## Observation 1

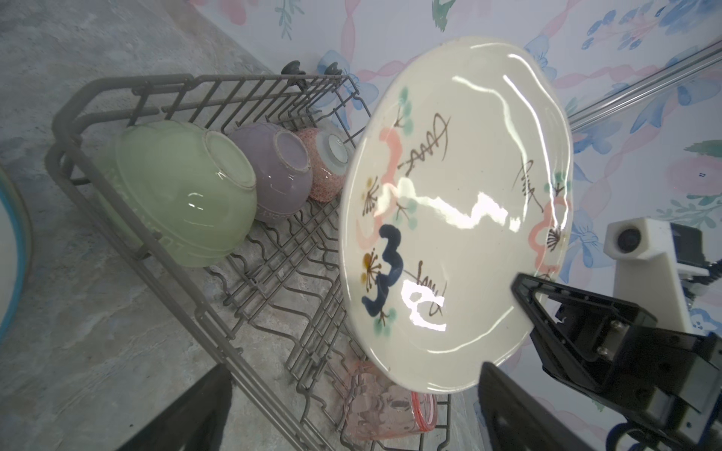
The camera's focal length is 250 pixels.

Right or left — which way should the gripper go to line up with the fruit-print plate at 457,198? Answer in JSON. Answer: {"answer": "right"}
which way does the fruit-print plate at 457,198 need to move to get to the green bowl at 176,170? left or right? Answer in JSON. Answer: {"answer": "left"}
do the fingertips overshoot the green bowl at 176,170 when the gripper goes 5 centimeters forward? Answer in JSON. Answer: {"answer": false}
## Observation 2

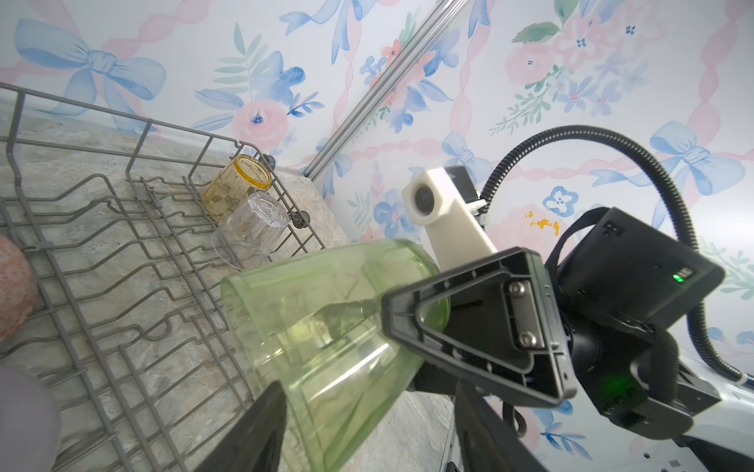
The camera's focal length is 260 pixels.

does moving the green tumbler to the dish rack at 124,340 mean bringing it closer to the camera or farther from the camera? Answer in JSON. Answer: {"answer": "farther"}
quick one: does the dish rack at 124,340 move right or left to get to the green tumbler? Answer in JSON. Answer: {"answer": "right"}
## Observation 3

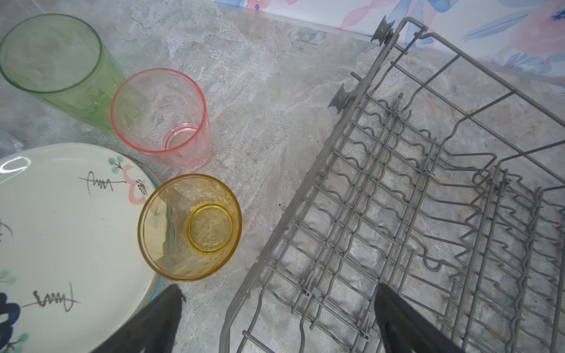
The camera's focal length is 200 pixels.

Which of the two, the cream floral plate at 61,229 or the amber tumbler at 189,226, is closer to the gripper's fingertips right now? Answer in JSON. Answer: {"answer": "amber tumbler"}
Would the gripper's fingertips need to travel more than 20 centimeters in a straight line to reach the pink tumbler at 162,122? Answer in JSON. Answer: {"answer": true}
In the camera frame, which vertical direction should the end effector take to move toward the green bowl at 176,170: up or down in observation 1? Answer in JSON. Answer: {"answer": "up"}
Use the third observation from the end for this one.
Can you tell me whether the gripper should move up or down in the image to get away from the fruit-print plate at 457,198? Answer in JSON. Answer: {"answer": "down"}
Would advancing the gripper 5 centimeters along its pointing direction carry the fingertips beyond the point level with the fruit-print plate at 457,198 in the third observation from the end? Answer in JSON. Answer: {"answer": false}
